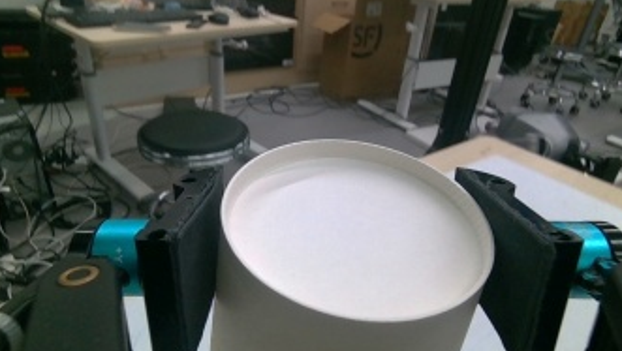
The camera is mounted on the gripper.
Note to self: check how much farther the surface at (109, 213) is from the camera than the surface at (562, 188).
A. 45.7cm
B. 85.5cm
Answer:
B
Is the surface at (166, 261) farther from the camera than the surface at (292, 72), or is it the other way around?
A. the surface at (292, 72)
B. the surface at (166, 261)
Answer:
A
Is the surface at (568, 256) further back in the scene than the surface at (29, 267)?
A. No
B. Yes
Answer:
A
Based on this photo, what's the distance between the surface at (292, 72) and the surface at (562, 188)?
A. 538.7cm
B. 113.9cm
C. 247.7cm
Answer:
C
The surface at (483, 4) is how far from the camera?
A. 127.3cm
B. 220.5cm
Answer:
A
